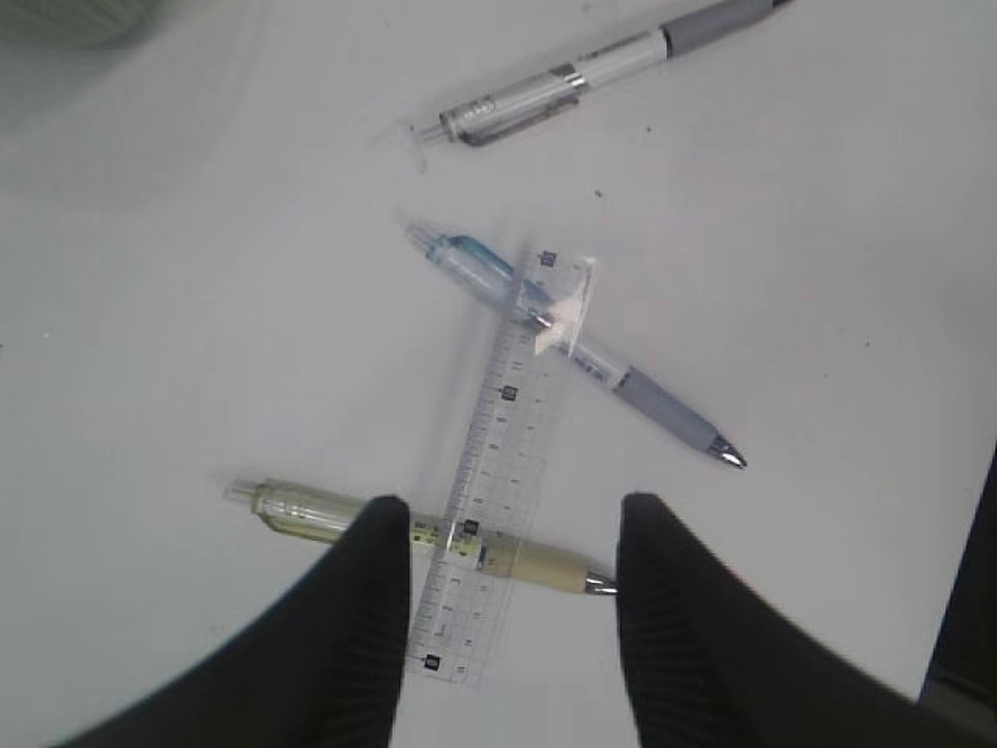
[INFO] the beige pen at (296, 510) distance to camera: 0.27m
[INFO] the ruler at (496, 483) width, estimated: 0.03m
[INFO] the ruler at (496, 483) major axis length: 0.16m
